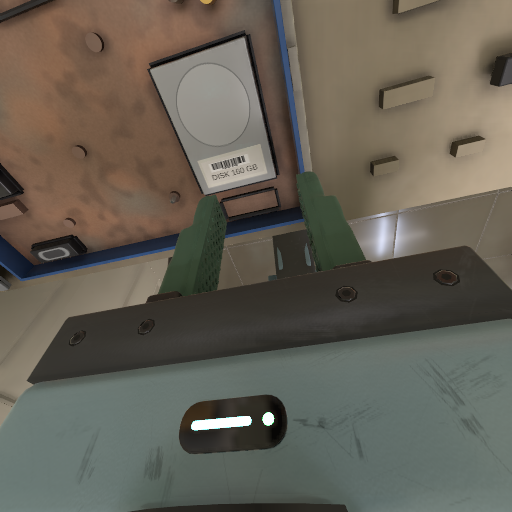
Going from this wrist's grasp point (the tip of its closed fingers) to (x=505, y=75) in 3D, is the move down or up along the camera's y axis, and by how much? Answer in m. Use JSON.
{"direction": "up", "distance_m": 0.067}

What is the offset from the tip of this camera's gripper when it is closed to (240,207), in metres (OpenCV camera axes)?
(-0.014, -0.006, 0.058)

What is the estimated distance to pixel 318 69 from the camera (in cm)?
15.6

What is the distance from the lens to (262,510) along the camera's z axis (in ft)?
0.108

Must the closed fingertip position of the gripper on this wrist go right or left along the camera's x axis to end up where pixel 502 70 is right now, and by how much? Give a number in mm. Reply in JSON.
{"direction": "right", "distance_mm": 133}

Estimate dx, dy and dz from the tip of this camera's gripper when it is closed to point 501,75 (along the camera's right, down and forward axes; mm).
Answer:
(134, -68, -4)

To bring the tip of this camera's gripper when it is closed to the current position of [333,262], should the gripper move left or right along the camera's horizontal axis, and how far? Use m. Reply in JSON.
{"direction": "right", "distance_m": 0.023}

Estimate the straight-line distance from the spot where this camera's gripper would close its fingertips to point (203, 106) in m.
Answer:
0.065

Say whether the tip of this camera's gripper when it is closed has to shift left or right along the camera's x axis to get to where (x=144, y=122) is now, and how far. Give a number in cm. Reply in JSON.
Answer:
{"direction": "left", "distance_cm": 7.3}

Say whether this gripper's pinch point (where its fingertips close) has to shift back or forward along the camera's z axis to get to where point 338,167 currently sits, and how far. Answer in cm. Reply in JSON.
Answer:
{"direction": "forward", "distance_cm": 4.7}

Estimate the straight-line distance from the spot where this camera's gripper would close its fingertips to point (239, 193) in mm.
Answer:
54

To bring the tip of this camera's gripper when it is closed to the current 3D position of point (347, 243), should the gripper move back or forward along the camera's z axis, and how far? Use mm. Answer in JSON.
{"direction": "back", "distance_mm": 60}

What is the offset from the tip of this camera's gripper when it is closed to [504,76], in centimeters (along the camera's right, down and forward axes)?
(13.5, -6.7, -0.5)

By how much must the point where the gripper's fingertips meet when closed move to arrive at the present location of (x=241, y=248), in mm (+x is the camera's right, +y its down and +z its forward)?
(-74, -6, 1162)

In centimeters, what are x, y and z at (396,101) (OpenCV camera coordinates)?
(8.6, -9.5, 16.0)

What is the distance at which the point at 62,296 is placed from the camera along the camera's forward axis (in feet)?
2.198

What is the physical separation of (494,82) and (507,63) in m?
0.010

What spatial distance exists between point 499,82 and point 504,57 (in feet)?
0.038

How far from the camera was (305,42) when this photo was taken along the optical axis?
148 mm
